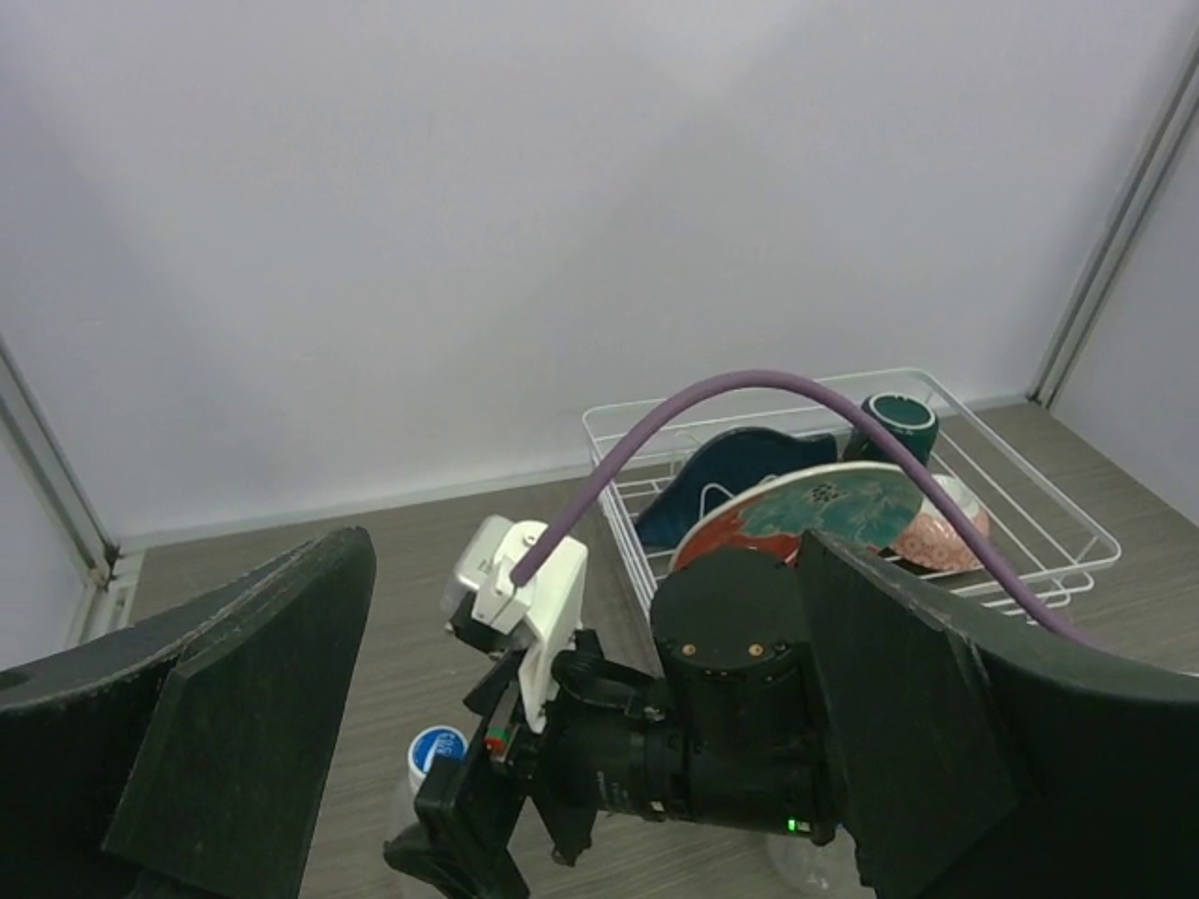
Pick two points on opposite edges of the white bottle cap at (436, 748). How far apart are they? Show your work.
Physical size ≈ 2.9 cm
Edge pixels: (409, 769), (460, 731)
Apparent size = √((460 - 409)² + (769 - 731)²) = 64 px
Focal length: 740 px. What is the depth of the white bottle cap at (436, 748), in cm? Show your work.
Distance from the camera = focal length × physical size / apparent size = 740 × 2.9 / 64 = 33.5 cm
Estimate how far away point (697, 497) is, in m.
0.703
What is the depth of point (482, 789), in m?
0.287
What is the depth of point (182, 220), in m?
0.600
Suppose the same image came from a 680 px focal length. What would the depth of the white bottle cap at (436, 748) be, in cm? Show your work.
Distance from the camera = focal length × physical size / apparent size = 680 × 2.9 / 64 = 30.8 cm
